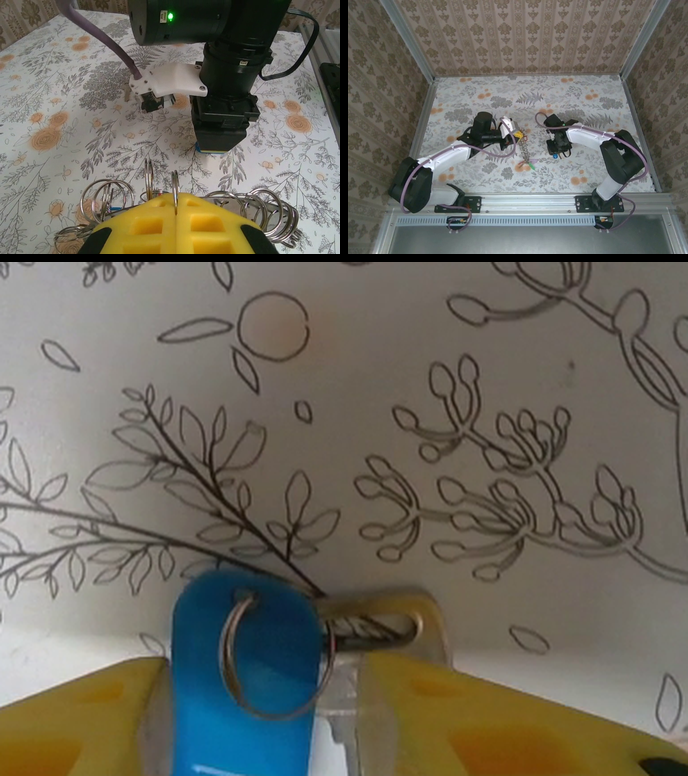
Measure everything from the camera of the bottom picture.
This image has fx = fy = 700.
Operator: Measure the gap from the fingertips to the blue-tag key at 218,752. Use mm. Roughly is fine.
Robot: 15 millimetres.
